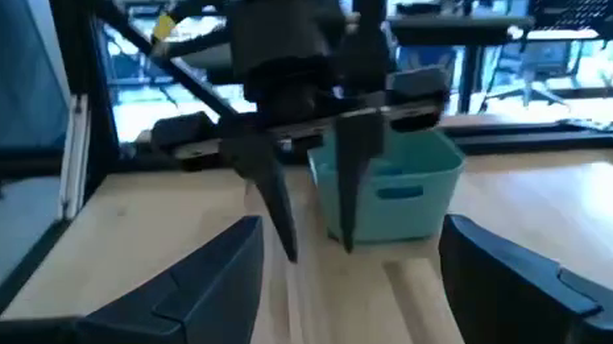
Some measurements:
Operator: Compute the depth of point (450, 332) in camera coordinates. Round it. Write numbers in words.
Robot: Thirty-two centimetres
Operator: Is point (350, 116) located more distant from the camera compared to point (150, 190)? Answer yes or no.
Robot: No
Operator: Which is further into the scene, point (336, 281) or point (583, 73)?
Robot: Point (583, 73)
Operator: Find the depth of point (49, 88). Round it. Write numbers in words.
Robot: Two hundred ninety centimetres
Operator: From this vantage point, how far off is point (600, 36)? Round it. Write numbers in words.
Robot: Two hundred seven centimetres
